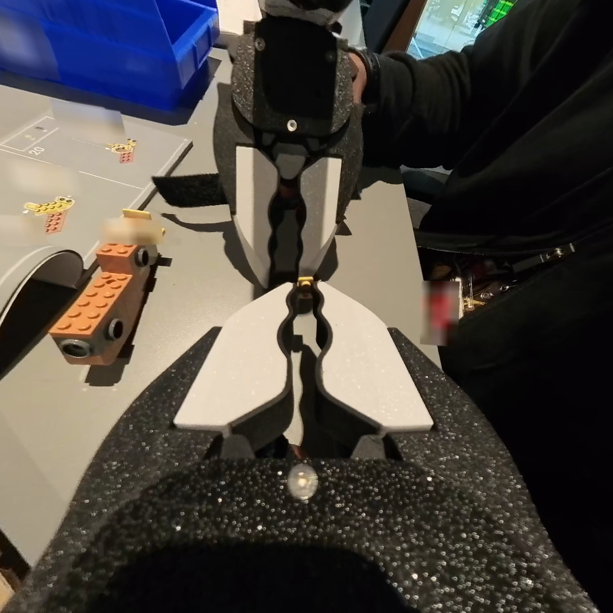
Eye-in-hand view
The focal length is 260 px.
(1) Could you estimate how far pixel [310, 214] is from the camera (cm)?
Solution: 17.5 centimetres
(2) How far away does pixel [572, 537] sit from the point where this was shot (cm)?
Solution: 17.6 centimetres
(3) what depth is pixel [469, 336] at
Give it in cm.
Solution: 24.0 centimetres
